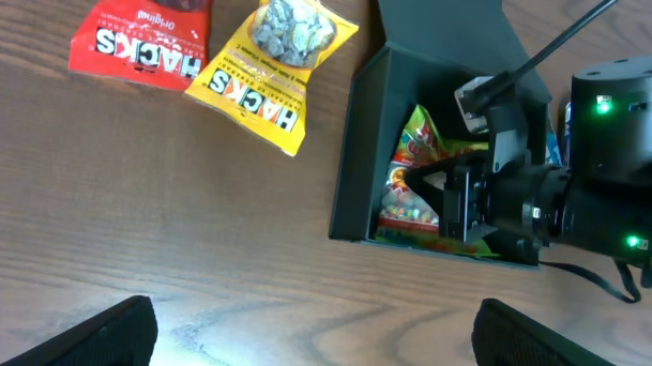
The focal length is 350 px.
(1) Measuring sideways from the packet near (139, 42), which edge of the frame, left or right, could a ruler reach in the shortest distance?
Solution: Left.
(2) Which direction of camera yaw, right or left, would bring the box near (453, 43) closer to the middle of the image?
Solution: Right.
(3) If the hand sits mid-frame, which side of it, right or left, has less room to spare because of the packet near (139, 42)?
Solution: Left.
